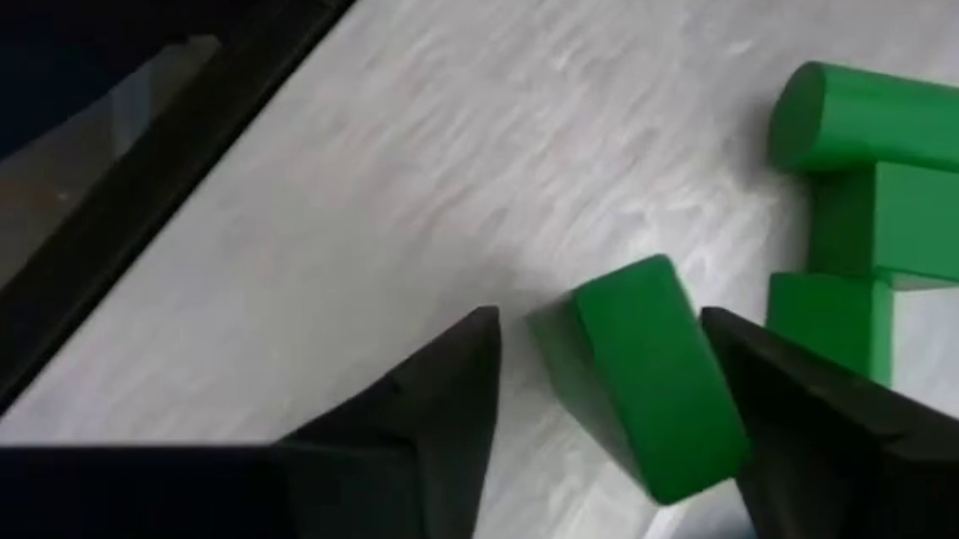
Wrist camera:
Suppose the green cylinder block @ <899, 120> moved straight down the image without any sideways drift. Would it end up in the right half of the frame?
A. no B. yes
=> B.
If you were moving the green cylinder block @ <899, 120> instead, would you move it left or right, as the camera sees it, to put it dead centre?
A. left B. right
=> A.
Suppose a half-photo thumbnail must exclude the green wedge-like block @ <650, 379>. Which half, left or right, should it show?
A. left B. right
=> A.
Taking the top-left corner as the origin, which would have the minimum y pixel coordinate, the green wedge-like block @ <650, 379> or the green cylinder block @ <899, 120>?
A. the green cylinder block B. the green wedge-like block
=> A.
